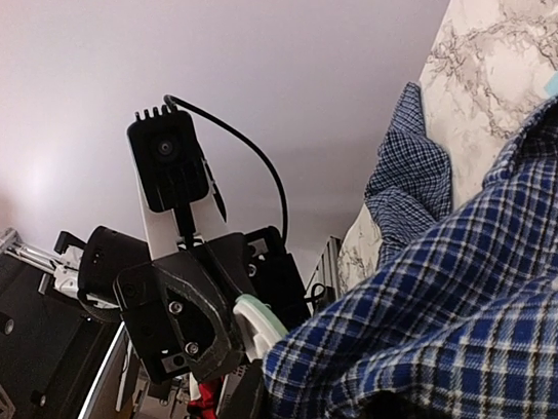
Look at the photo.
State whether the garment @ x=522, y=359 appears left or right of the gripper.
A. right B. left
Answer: A
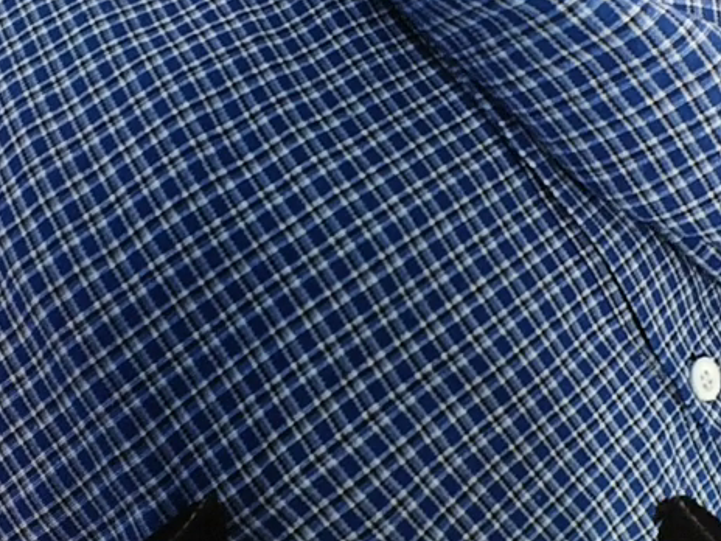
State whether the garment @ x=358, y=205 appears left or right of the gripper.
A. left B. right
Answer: A
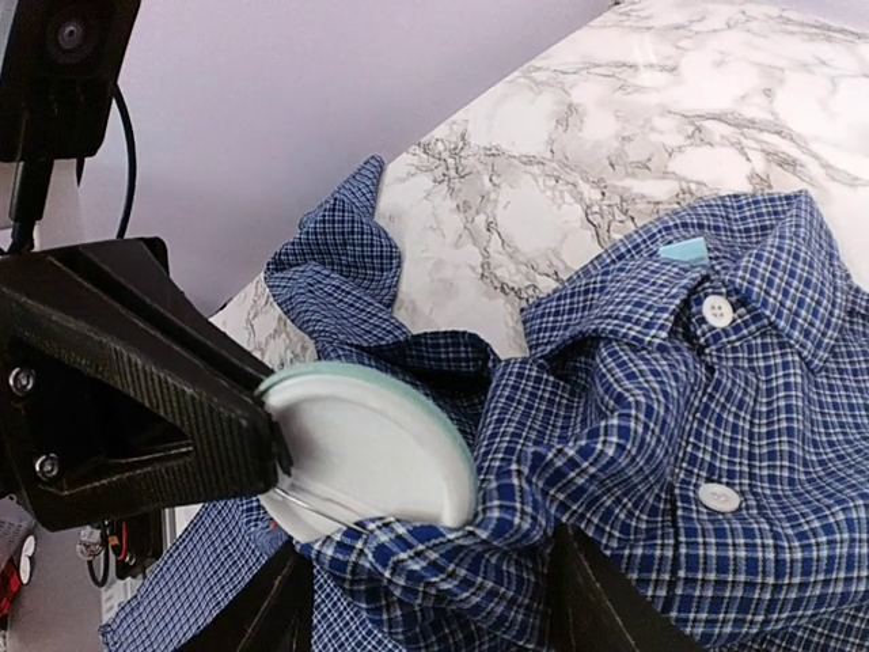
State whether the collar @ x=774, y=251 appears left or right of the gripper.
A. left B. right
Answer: B
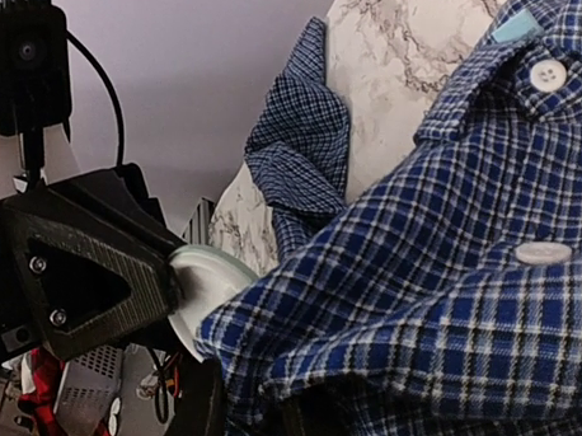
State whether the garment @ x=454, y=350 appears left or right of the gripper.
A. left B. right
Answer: B
